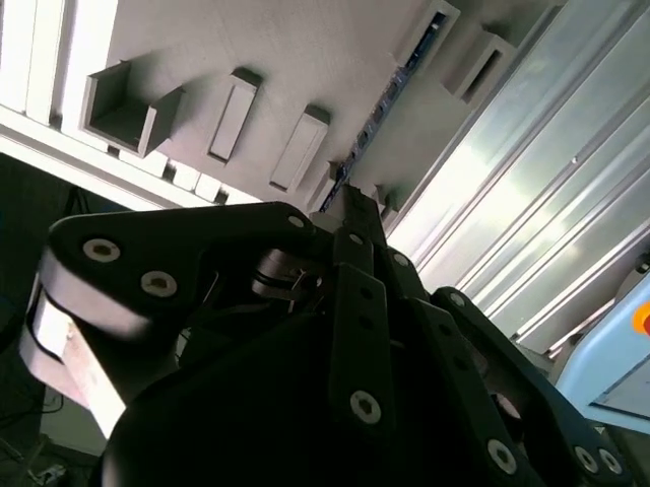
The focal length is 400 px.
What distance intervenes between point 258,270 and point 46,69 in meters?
0.237

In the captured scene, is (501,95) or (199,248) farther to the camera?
(501,95)

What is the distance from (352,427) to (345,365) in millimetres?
13

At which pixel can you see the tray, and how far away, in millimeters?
(306, 61), 232 millimeters

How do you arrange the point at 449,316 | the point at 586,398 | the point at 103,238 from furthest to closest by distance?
the point at 586,398 > the point at 449,316 > the point at 103,238

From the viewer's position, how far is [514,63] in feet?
0.766

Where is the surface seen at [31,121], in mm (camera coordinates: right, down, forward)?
(-197, -80, 269)

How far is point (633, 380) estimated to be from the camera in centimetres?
32.5

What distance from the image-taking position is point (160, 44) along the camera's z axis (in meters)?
0.230

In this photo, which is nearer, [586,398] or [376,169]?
[376,169]

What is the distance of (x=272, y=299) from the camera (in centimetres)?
11.2

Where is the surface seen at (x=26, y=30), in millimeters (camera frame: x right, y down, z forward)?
(-177, -125, 237)

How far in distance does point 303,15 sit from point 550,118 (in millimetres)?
163

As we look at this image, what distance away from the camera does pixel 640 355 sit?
30.7 centimetres

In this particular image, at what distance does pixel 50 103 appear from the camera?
0.858 ft

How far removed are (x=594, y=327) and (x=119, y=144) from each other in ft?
1.152

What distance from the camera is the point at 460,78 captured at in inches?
8.50

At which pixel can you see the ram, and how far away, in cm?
[391, 96], 22.5 cm

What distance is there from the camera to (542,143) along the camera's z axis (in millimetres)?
259
